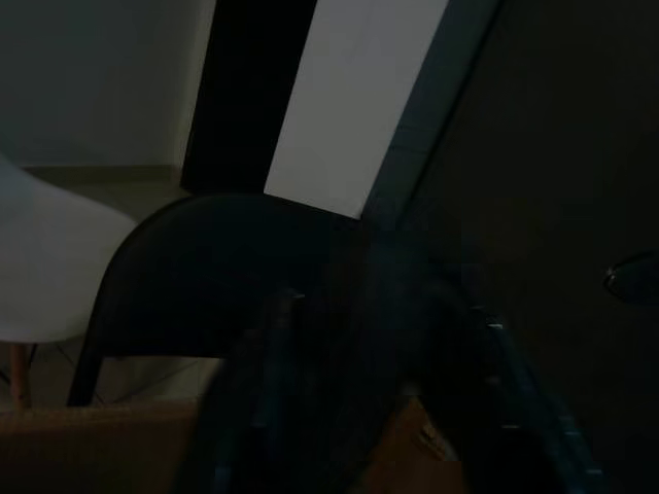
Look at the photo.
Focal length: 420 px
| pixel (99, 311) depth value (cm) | 49 |
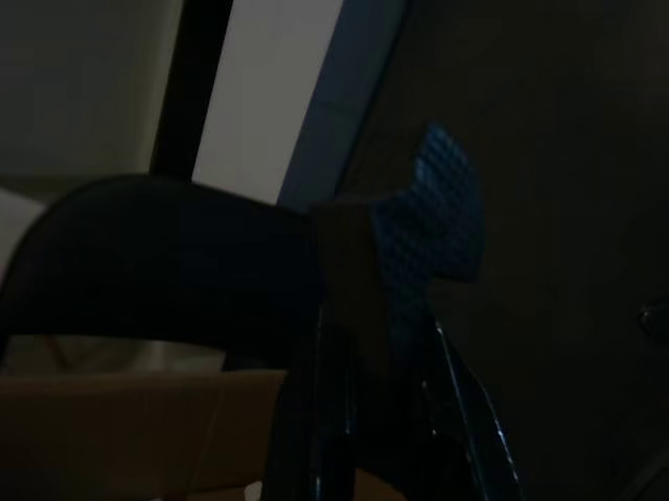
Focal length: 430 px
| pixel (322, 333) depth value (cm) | 8 |
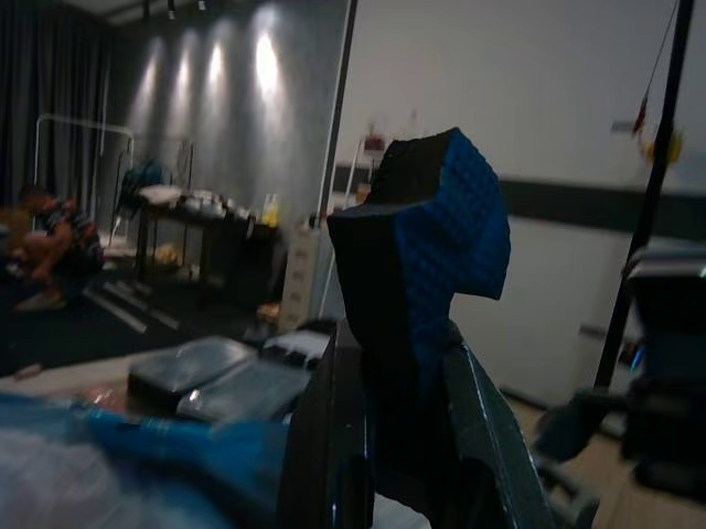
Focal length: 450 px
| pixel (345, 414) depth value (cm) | 7 |
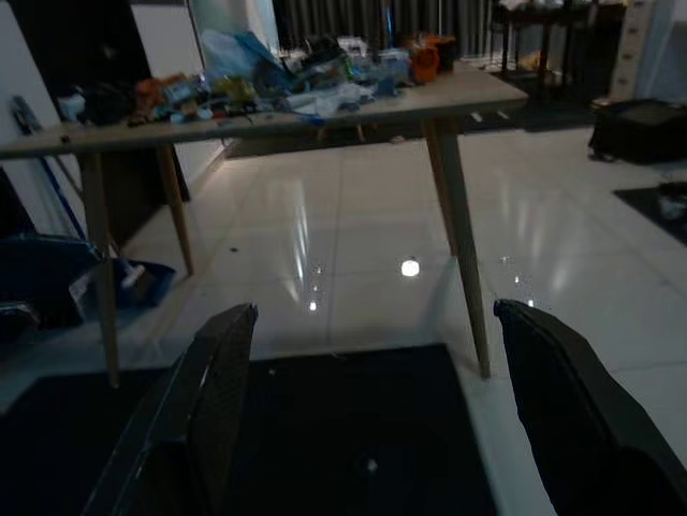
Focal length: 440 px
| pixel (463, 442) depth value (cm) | 95 |
